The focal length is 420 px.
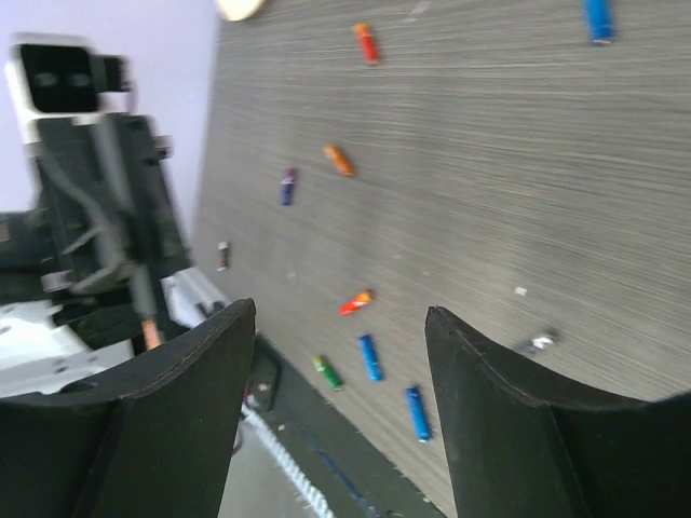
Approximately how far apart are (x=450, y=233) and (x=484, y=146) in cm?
6.7

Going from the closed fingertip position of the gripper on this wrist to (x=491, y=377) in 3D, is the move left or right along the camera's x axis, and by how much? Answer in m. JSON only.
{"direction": "right", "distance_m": 0.031}

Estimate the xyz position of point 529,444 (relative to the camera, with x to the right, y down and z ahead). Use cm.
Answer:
(2.9, 2.9, 6.6)

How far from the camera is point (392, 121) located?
1.198 ft

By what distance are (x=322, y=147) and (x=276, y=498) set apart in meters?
0.424

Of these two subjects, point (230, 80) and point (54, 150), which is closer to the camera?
point (54, 150)

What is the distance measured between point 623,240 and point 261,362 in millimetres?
419

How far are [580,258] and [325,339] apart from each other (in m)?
0.266

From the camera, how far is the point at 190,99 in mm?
708

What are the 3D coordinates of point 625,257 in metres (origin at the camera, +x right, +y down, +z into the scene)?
(0.154, -0.001, 0.231)

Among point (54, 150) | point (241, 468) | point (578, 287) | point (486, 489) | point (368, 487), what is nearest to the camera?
point (486, 489)

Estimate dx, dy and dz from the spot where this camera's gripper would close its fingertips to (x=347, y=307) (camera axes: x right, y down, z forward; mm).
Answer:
(3, 28, 253)

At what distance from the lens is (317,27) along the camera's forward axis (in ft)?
1.463

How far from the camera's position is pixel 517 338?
28.1 centimetres

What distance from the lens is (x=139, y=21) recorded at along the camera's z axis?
626 mm

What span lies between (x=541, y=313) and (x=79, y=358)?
44.1cm

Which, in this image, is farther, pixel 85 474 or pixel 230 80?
pixel 230 80

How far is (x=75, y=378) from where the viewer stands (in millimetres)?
434

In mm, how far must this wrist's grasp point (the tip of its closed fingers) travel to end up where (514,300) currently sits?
175

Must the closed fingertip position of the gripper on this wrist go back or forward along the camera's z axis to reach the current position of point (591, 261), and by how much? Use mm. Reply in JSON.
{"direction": "forward", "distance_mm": 95}

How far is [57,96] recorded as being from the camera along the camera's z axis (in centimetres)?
25.7

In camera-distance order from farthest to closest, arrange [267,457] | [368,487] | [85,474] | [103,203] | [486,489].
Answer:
1. [267,457]
2. [368,487]
3. [103,203]
4. [486,489]
5. [85,474]

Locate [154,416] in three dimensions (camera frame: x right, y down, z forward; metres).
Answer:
(-0.033, 0.027, 0.072)

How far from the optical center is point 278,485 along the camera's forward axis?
0.515 metres

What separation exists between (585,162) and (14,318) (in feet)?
1.381

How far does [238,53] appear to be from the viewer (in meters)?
0.590

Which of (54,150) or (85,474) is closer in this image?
(85,474)
